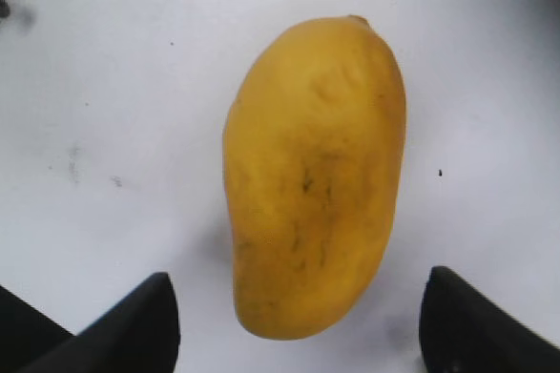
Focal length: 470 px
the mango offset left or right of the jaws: Right: 0.4 cm.
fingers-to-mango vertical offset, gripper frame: Up: 2.8 cm.
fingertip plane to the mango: 3.5 cm.
